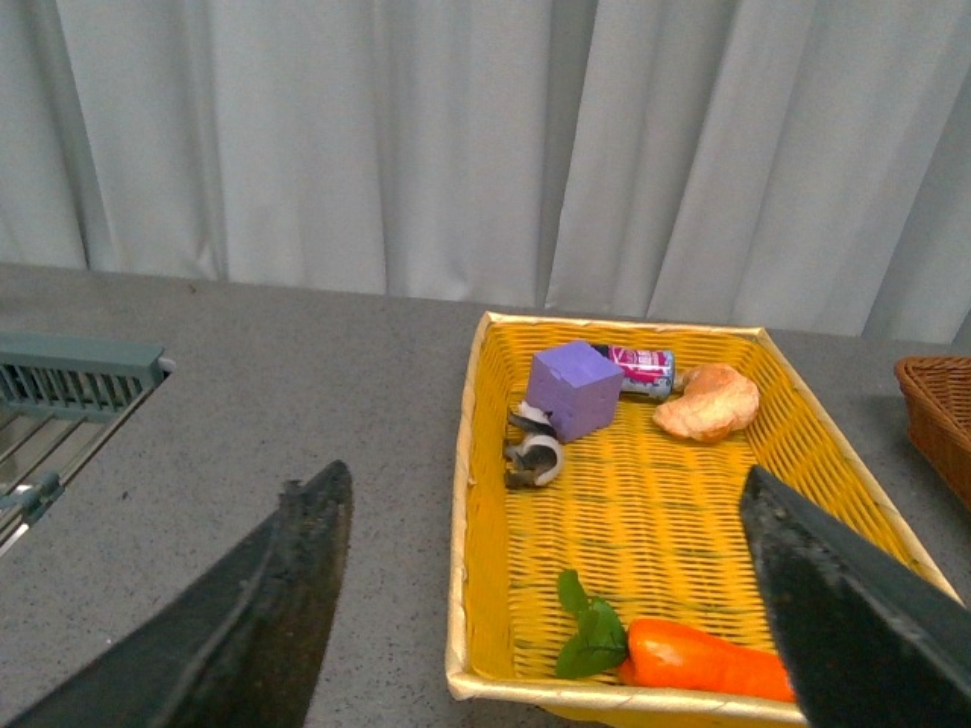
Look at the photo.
distance gripper fingertips→the yellow basket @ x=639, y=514, in cm?
=> 38.4 cm
